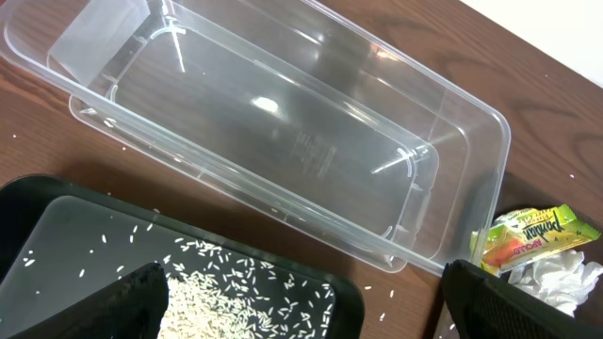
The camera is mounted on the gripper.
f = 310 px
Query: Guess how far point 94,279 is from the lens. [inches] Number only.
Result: 9.1
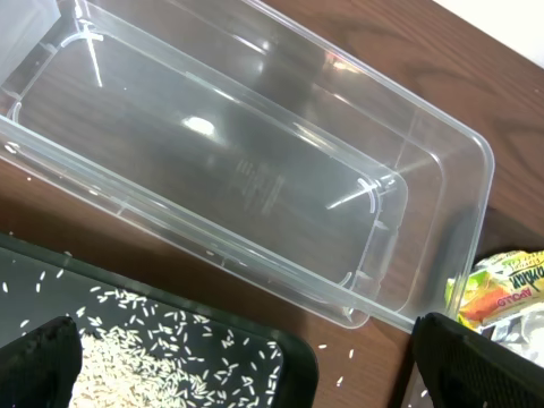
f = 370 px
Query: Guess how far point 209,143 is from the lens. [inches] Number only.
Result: 11.4
